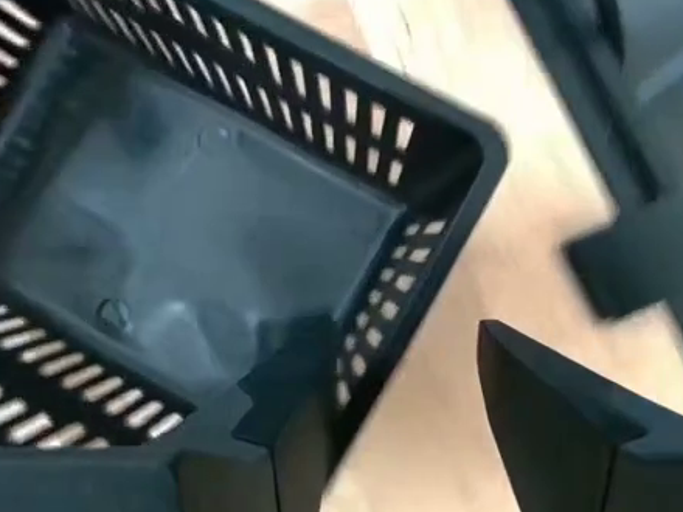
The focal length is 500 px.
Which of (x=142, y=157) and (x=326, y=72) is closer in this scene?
(x=326, y=72)

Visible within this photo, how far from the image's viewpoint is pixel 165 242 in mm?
163

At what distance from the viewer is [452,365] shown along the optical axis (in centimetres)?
14.4

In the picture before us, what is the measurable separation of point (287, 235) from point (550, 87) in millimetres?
92

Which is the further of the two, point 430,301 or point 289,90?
point 289,90

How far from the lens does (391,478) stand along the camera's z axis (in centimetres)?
14.3

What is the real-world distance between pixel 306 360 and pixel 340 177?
8.3 cm

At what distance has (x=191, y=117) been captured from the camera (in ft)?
0.545

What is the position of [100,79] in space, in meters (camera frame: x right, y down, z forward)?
(-0.081, -0.059, 0.172)

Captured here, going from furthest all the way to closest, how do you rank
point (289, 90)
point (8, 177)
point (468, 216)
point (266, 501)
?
point (8, 177) > point (289, 90) > point (468, 216) > point (266, 501)

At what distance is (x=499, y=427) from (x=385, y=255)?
0.068 m

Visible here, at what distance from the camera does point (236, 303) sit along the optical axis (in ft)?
0.514

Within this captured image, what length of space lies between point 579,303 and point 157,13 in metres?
0.137

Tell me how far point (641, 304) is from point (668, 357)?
0.019 m

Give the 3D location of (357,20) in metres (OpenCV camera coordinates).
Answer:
(0.005, -0.076, 0.162)

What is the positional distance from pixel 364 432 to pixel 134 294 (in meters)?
0.084

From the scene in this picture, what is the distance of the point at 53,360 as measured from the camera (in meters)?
0.148

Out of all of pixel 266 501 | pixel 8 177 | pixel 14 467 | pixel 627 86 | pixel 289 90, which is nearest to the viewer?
pixel 14 467

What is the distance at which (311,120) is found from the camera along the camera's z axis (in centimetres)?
13.4

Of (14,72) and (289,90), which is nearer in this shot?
(289,90)

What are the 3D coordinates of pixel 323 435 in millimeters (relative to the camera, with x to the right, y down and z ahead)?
(-3, 31, 88)

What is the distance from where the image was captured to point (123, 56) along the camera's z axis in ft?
0.564

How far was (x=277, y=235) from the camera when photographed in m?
0.157
